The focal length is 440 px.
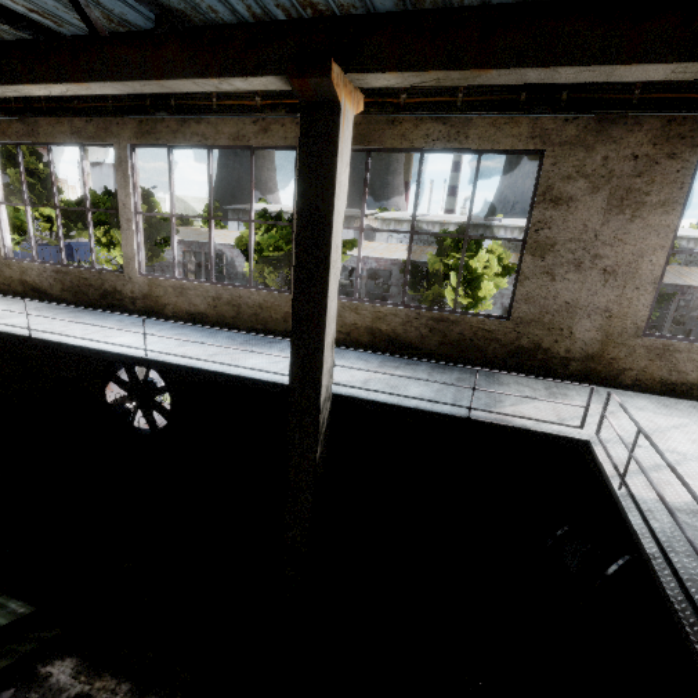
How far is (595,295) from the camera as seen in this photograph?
7442mm

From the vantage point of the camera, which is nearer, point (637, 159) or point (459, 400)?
point (459, 400)

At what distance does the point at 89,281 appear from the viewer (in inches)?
401

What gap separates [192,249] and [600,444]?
32.9m

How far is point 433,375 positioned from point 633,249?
3.53 m

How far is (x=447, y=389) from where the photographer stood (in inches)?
272

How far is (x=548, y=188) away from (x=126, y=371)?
9568mm

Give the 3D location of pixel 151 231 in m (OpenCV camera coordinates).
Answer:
(-12.34, -7.18, 27.38)

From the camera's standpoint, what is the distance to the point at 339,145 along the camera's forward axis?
5.04m

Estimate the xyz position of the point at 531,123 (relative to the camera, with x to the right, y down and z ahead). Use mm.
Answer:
(2725, -3369, 7189)

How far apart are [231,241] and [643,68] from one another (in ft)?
104

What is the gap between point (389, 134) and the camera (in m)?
7.76

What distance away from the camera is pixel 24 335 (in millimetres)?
7789

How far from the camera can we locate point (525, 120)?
7200 millimetres

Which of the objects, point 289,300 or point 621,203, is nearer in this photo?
point 621,203

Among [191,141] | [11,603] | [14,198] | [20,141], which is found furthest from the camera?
[14,198]

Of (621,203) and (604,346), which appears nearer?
(621,203)

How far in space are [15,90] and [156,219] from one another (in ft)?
76.8

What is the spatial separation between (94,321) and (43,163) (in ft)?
102

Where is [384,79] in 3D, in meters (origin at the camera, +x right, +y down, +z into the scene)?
(0.35, -2.82, 4.96)

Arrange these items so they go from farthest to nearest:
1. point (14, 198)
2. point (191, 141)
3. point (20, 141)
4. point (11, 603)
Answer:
point (14, 198), point (20, 141), point (191, 141), point (11, 603)

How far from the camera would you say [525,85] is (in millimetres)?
7026

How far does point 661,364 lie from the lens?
24.3ft
